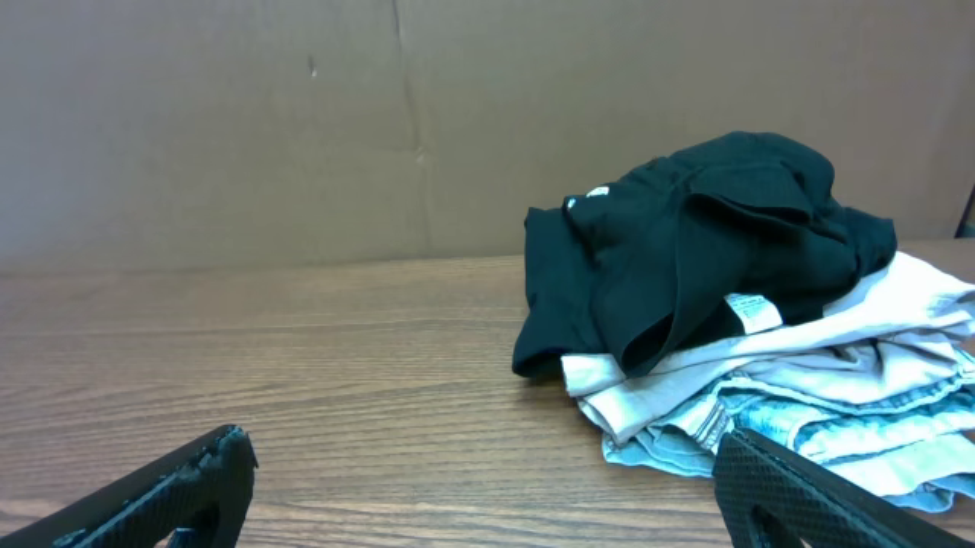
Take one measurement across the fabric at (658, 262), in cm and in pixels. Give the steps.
True size: about 23.1 cm
Edges: (528, 305), (838, 205)
Size in pixels = sqrt((838 - 528)^2 + (305 - 205)^2) = 326 px
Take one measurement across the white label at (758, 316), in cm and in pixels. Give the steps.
True size: about 2.7 cm
Edges: (744, 293), (766, 330)
Size in pixels = sqrt((766 - 744)^2 + (330 - 293)^2) = 43 px
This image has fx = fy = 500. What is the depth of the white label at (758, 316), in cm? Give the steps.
Distance from the camera = focal length * true size / size in pixels = 500 * 2.7 / 43 = 31.4 cm
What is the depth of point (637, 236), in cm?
33.9
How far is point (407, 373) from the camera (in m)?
0.426
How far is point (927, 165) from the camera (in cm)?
57.4
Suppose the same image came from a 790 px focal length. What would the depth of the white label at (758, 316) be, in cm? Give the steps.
Distance from the camera = focal length * true size / size in pixels = 790 * 2.7 / 43 = 49.6 cm
